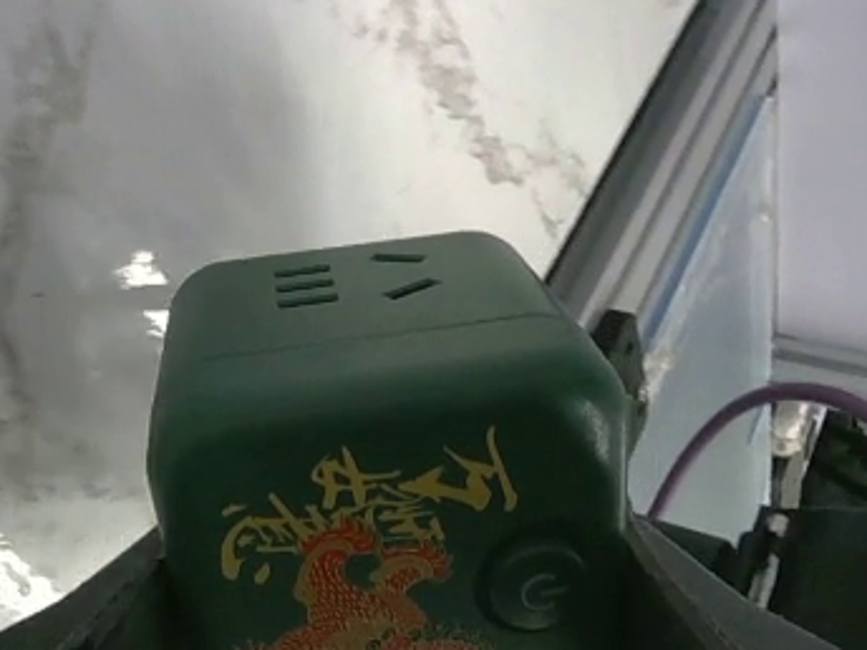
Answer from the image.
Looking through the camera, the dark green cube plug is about 0.11 metres away.
